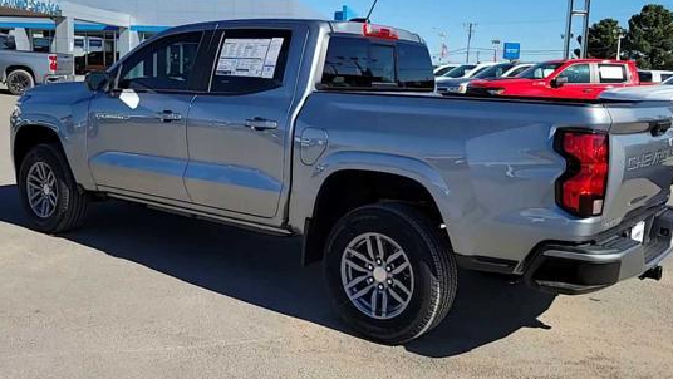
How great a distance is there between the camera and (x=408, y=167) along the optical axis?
150 inches

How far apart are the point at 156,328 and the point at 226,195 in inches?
40.7

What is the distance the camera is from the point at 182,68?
5182 mm

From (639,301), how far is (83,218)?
4.72 metres

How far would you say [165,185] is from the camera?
520 centimetres

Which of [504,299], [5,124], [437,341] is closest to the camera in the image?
[437,341]

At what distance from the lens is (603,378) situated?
3.73 metres

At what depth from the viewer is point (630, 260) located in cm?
356

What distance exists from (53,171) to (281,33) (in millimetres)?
2695

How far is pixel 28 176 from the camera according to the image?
6.33 m

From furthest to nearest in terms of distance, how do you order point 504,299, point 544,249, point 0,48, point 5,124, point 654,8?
point 654,8
point 0,48
point 5,124
point 504,299
point 544,249

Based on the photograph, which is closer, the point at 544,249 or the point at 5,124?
the point at 544,249

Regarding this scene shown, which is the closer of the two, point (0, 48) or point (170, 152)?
point (170, 152)

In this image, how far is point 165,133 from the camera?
514 centimetres

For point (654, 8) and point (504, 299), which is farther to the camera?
point (654, 8)

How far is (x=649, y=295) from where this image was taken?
16.6 feet

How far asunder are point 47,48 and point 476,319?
42970 mm

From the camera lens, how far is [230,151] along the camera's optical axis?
4711 millimetres

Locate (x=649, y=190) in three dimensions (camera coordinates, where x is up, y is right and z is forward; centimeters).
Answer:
(0, 181, 394)

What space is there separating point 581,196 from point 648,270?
3.11ft

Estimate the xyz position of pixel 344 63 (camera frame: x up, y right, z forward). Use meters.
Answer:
(0.87, 0.06, 4.73)

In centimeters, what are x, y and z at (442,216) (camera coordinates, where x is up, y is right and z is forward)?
(-15, 58, 374)

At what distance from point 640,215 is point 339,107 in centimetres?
186
